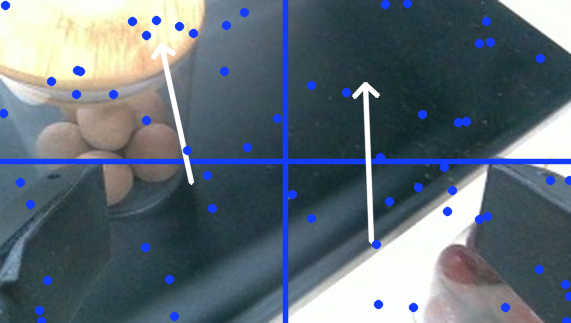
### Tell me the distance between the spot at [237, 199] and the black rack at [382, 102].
About 0.107 metres.

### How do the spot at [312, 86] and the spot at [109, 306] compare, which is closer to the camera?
The spot at [109, 306].

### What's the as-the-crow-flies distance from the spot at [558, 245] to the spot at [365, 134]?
About 0.151 metres.

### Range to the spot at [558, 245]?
About 0.077 metres.

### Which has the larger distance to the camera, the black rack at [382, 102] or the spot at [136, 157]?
The black rack at [382, 102].

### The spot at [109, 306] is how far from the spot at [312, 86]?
About 0.151 metres.

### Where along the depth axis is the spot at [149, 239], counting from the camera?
About 0.167 metres.

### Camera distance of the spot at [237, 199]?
About 0.187 metres.

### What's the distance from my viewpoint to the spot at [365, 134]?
About 0.225 metres.

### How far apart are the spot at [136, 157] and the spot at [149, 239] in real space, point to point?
About 0.043 metres.

